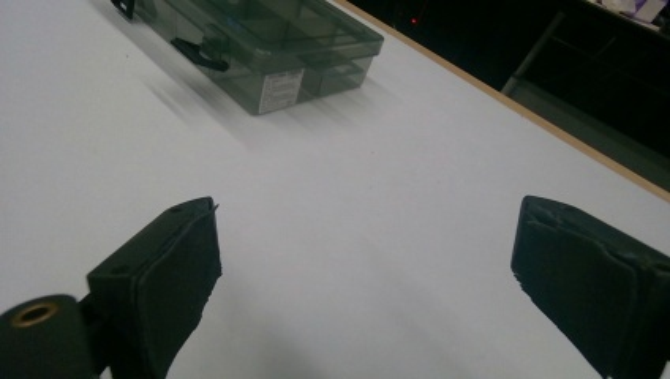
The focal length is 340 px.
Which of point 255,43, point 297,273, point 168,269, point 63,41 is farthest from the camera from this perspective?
point 63,41

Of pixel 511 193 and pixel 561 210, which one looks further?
pixel 511 193

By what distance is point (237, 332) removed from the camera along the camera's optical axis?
131 millimetres

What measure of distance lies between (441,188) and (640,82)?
162.0cm

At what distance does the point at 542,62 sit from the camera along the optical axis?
57.06 inches

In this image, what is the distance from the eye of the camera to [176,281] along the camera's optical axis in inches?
2.70

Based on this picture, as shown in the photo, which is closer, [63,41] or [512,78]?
[63,41]

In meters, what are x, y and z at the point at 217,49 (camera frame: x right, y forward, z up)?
(-0.073, 0.214, 0.088)

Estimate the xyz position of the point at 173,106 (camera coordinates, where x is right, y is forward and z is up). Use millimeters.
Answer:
(-101, 215, 52)

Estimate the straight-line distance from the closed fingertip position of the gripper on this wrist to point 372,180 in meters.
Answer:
0.113

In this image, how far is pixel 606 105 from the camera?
142.4cm

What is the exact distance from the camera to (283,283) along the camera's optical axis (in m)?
0.152

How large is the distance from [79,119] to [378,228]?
0.567 feet

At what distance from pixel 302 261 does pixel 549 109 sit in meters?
1.712

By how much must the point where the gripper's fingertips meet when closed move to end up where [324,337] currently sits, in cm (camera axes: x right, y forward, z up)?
(-1.3, 2.8, -5.4)

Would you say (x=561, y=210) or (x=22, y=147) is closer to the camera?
(x=561, y=210)

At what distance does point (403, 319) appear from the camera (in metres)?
0.158

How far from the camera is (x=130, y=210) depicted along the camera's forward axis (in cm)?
15.4

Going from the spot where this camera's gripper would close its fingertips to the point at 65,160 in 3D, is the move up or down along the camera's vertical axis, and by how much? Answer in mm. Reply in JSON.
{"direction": "up", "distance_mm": 20}

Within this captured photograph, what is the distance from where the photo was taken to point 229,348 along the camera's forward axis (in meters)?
0.126

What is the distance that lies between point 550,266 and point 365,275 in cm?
10.0

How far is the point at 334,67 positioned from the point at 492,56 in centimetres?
161.5

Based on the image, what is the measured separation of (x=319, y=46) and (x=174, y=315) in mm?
206

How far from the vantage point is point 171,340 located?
67 millimetres

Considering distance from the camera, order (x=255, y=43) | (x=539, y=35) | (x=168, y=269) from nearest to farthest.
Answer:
(x=168, y=269) → (x=255, y=43) → (x=539, y=35)

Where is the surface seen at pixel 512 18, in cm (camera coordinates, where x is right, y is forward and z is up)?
(77.4, 148.0, 74.5)

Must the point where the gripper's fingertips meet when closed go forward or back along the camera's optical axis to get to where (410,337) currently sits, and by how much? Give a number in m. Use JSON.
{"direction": "forward", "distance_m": 0.040}
